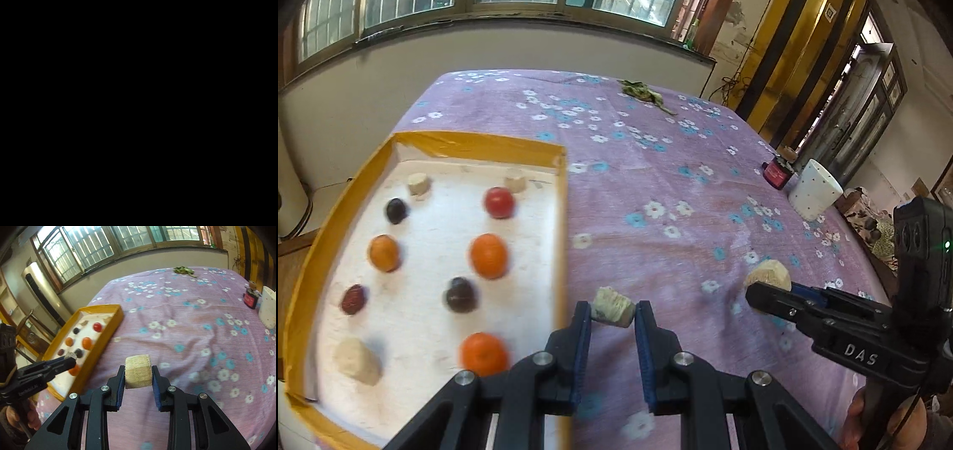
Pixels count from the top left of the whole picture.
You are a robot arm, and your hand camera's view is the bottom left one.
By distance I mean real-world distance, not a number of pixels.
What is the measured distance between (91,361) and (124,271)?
1279mm

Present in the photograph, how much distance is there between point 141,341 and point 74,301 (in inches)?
75.41

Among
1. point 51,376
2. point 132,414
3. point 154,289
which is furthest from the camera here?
point 154,289

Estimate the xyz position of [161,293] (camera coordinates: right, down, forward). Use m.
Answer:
(0.089, -0.171, 0.348)

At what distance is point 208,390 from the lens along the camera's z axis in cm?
13.3

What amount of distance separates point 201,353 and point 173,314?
0.432 feet

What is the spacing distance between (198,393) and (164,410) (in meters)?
0.11

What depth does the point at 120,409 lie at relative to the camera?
16.1cm

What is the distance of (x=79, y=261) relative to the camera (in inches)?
42.63

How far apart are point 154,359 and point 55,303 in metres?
1.91

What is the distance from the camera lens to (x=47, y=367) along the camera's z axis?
0.11m

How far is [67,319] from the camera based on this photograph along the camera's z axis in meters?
1.61

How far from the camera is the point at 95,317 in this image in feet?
1.24

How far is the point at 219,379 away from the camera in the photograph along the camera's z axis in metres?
0.14

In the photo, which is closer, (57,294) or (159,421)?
(159,421)

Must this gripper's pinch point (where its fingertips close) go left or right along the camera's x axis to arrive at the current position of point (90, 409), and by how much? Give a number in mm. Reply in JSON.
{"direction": "left", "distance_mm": 31}

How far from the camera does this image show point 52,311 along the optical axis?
132.4 centimetres

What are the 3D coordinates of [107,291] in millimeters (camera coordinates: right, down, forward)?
(-163, -273, 525)

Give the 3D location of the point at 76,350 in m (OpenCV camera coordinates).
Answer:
(-0.172, 0.028, 0.266)

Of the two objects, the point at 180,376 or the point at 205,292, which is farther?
the point at 205,292

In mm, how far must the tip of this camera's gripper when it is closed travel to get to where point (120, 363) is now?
104

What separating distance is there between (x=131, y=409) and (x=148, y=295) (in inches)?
14.04

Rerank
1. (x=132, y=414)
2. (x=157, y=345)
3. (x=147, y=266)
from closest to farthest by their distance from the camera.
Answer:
1. (x=132, y=414)
2. (x=157, y=345)
3. (x=147, y=266)

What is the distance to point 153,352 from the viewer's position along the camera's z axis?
21.6 centimetres

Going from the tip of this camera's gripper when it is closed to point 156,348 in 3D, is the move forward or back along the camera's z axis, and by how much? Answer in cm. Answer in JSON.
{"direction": "forward", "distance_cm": 9.0}

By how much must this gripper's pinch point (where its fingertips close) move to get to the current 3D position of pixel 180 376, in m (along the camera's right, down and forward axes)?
(0.074, 0.026, 0.037)
